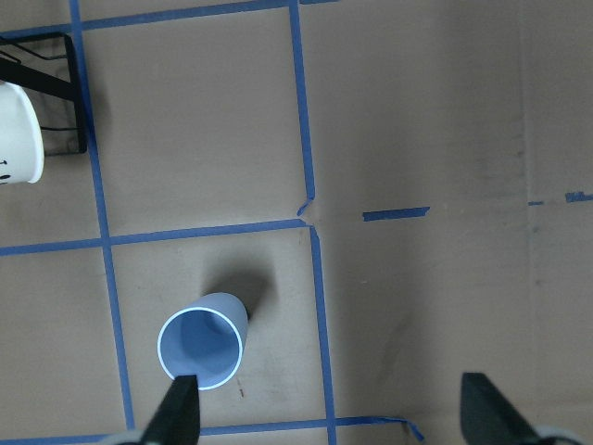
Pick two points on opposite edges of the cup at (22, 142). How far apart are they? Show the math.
Real size: about 8.3 cm
Edge pixels: (22, 88), (22, 182)
Size in pixels = 182 - 88 = 94 px
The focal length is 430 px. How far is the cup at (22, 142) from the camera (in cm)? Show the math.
Depth = focal length * real size / size in pixels = 430 * 8.3 / 94 = 38.0 cm
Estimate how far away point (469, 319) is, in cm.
49.1
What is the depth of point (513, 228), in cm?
47.9
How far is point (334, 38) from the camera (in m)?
0.462
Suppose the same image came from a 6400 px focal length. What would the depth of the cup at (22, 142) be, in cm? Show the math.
Depth = focal length * real size / size in pixels = 6400 * 8.3 / 94 = 565.1 cm
